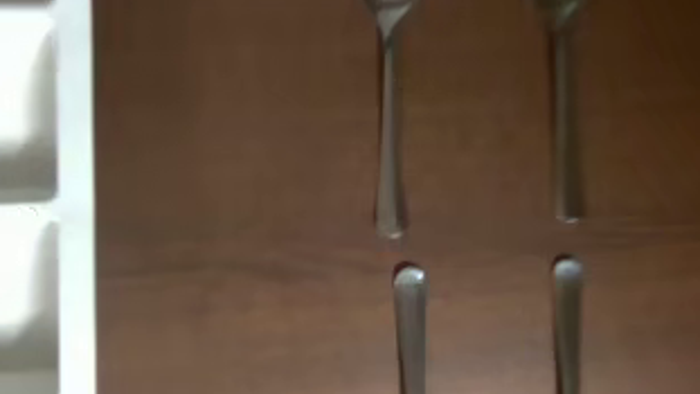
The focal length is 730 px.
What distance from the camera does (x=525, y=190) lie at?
45.5cm

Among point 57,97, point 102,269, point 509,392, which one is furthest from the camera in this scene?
point 509,392

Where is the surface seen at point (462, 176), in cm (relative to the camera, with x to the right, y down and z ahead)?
(6.9, -1.3, 45.0)

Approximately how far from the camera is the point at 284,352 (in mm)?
429

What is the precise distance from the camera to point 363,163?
44.2 centimetres

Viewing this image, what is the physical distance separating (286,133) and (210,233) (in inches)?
2.92

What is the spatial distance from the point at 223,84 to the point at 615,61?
0.248m

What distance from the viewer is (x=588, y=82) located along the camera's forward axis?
465 mm

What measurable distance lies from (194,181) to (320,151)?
7.7 cm

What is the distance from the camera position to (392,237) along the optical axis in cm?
44.1

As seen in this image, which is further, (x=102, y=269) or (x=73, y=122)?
(x=102, y=269)

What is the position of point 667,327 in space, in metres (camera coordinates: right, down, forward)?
(0.199, 0.082, 0.462)

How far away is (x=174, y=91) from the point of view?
1.411 feet

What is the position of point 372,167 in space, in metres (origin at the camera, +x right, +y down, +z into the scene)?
(0.013, -0.018, 0.443)

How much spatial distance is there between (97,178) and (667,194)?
0.351m

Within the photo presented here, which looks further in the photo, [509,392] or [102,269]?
[509,392]

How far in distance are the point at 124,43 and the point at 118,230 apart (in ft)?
0.362

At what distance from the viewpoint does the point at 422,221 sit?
445 mm

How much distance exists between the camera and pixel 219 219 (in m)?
0.429

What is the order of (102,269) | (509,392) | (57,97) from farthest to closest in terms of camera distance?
(509,392), (102,269), (57,97)

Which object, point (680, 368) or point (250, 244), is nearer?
point (250, 244)

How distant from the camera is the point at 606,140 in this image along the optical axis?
1.523 ft

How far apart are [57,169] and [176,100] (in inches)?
3.43
